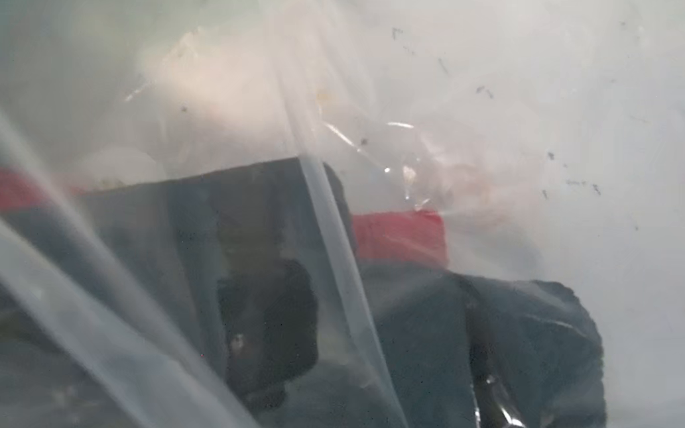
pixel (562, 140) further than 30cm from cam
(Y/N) N.
